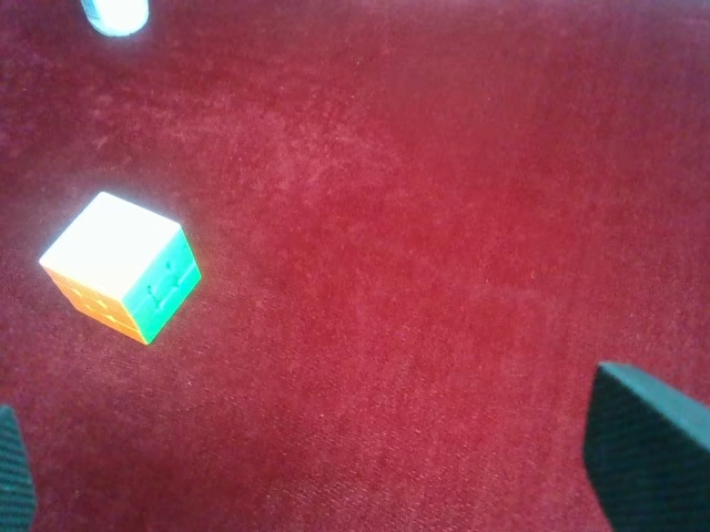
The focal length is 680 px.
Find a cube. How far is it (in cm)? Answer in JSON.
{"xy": [121, 266], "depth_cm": 37.5}
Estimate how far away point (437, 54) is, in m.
0.552
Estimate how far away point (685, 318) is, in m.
0.416
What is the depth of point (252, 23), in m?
0.576
